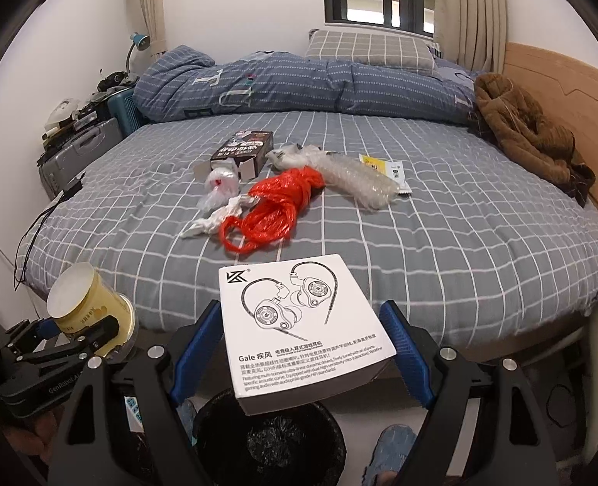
what's the real distance the spot at (167, 366) to the spot at (482, 203)
About 496 mm
What depth would a depth sensor at the camera report for the spot at (396, 282)?
About 241 mm
Checking: how far is the spot at (322, 66) from the spot at (406, 410)?
About 1199 mm
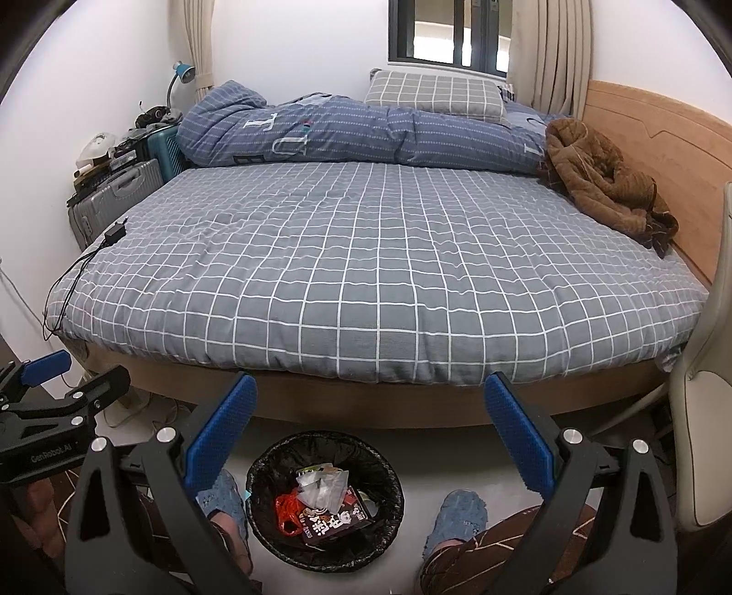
what's the real distance the spot at (198, 283) to the spot at (255, 99)
About 1190 mm
What depth would a depth sensor at the camera report for the spot at (198, 283)?
About 393 mm
Checking: how far is the spot at (422, 126) from the spot at (396, 412)?
About 935 mm
